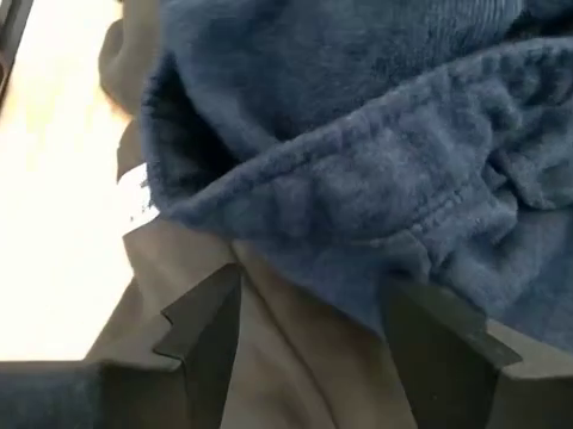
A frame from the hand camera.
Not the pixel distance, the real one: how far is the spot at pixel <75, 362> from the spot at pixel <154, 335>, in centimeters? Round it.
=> Straight-line distance, the spot at pixel <75, 362> to the spot at pixel <154, 335>: 3 cm.
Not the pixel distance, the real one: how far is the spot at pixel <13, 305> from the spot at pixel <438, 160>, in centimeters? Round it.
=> Straight-line distance, the spot at pixel <13, 305> to the spot at pixel <438, 160>: 20 cm.
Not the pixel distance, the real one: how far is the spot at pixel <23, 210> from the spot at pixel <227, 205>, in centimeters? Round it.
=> Straight-line distance, the spot at pixel <23, 210> to the spot at pixel <227, 205>: 17 cm.
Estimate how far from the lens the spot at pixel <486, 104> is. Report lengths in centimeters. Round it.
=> The estimated depth of the spot at pixel <486, 104> from the camera is 9 cm.
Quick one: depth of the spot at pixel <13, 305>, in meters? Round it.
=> Measured from the camera, the spot at pixel <13, 305> is 0.19 m away.
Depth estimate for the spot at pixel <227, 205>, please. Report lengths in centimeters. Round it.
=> The spot at pixel <227, 205> has a depth from the camera of 9 cm.
